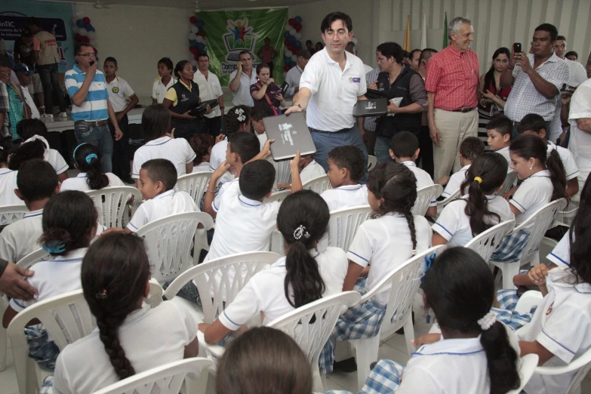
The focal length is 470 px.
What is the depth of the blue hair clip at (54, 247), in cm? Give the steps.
Endpoints: (41, 247), (65, 247)
True size ≈ 7.8 cm
Size in pixels = 65 - 41 = 24 px
Distance from the camera = focal length * true size / size in pixels = 470 * 7.8 / 24 = 152.8 cm
